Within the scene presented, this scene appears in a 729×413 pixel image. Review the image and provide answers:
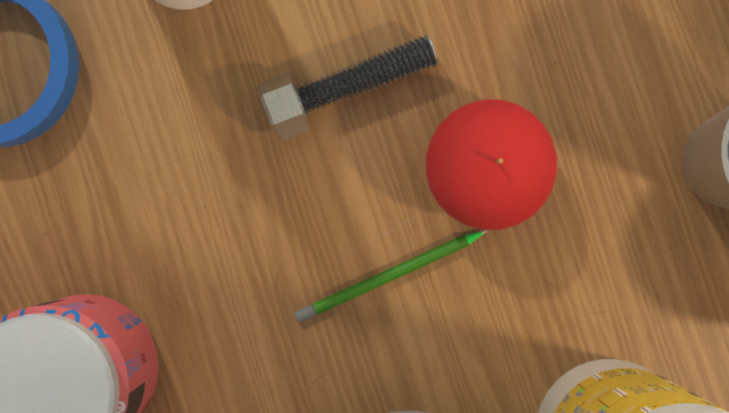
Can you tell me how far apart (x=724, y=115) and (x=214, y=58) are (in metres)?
0.288

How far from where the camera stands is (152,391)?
633 millimetres

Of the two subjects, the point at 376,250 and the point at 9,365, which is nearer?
the point at 9,365

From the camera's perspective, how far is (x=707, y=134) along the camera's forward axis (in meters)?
0.587

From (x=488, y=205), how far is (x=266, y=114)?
0.135 metres

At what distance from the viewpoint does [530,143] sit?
587 millimetres

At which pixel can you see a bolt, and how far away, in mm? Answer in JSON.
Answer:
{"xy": [296, 101], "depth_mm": 617}

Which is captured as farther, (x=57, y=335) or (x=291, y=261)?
(x=291, y=261)

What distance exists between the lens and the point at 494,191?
0.584 metres

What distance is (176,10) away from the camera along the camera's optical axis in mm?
649

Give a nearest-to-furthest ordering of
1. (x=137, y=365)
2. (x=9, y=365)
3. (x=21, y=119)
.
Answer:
(x=9, y=365), (x=137, y=365), (x=21, y=119)

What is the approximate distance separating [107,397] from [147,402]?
0.302ft

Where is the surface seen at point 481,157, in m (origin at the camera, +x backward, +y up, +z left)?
(-0.582, 0.026, -0.062)

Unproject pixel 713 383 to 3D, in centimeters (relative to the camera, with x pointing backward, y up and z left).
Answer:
(-64.8, -10.4, -20.5)

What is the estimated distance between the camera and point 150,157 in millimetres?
648

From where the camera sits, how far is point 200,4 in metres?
0.645

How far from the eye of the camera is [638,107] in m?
0.649

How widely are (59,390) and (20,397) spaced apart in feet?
0.064
